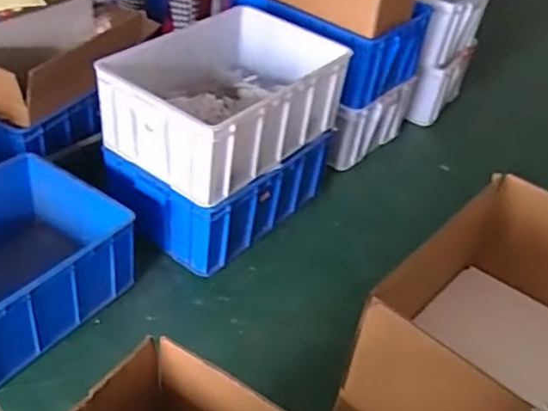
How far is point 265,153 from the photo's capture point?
5.298ft

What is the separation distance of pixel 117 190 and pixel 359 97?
0.816 meters

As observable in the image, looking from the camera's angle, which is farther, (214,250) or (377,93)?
(377,93)

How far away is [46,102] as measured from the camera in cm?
203.1

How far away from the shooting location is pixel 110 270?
1449mm

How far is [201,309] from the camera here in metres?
1.569

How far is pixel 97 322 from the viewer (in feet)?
4.952

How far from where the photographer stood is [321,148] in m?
1.844

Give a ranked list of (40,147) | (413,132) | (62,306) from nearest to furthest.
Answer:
(62,306), (40,147), (413,132)

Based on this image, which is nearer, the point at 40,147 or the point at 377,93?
the point at 40,147

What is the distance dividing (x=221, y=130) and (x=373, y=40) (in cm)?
69.9

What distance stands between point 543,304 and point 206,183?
768 millimetres

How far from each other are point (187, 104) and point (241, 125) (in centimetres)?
26.2

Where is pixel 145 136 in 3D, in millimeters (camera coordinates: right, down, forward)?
(-319, -172, 1530)

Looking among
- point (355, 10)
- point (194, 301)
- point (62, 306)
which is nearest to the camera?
point (62, 306)

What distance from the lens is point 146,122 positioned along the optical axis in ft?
4.899

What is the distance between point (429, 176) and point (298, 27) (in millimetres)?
762

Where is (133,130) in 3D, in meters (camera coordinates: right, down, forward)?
(-0.355, -0.190, 1.556)

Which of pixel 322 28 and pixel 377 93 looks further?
pixel 377 93

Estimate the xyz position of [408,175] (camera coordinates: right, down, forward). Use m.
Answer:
(0.477, -0.105, 2.237)

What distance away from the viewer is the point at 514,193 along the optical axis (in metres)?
1.048

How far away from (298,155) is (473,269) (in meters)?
0.713

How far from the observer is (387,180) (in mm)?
2206
